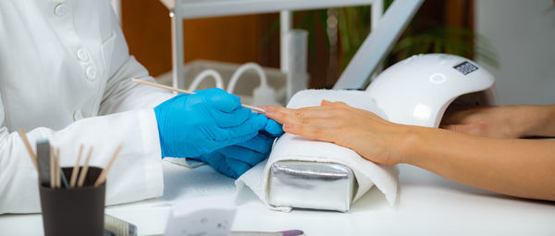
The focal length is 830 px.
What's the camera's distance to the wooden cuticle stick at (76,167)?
0.96 metres.
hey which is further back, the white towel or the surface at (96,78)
The surface at (96,78).
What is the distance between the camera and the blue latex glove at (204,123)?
1.23 metres.
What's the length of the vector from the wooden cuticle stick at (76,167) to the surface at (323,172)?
0.38 metres.
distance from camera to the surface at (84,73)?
1.40 metres.
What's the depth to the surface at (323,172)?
1.20 metres.
